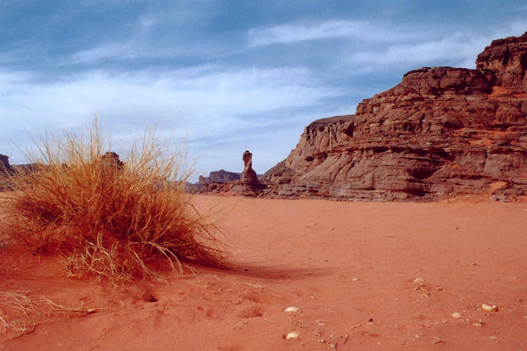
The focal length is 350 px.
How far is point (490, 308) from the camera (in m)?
2.485
